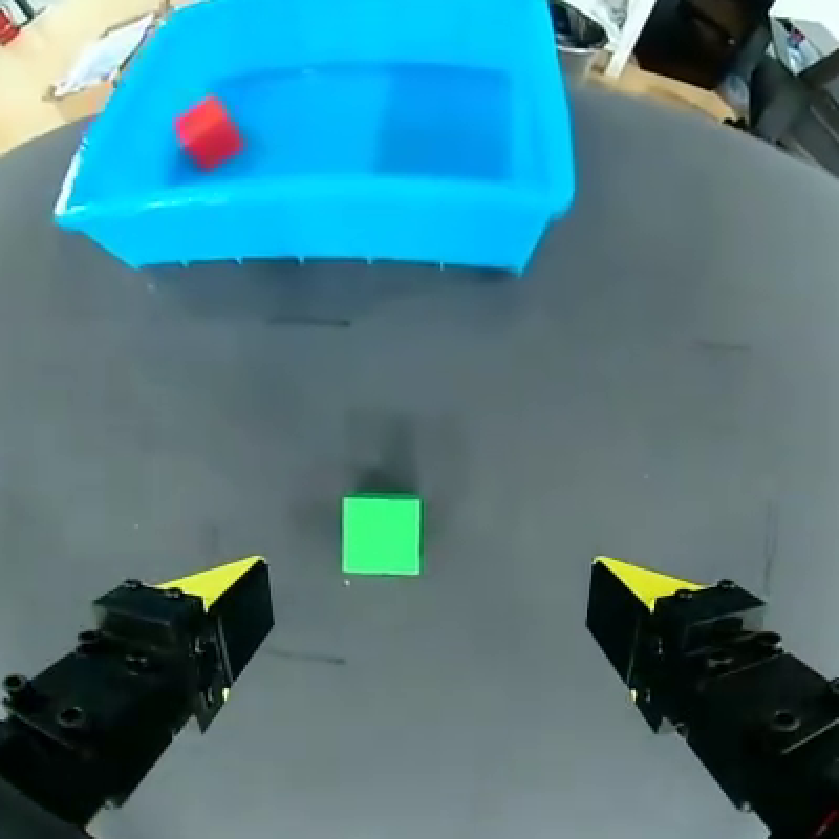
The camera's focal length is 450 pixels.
If the green cube near x=384, y=533 got shoved toward the red cube near x=204, y=126, would it move to the right from the camera's view?
A: no
B: yes
Answer:
A
Drag the red cube near x=204, y=126 horizontally toward the nearest side edge of the frame. Which of its sides is at the back, right or left?
A: right
B: left
Answer:
A
